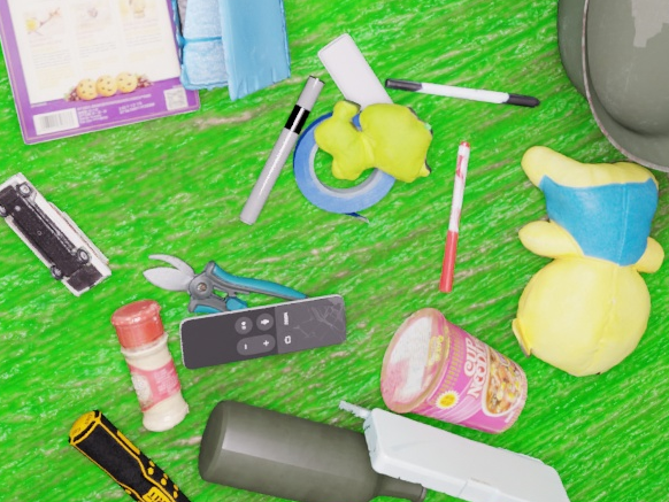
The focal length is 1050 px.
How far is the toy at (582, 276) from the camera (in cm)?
98.7
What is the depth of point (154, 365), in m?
0.880
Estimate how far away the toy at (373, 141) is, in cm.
90.5
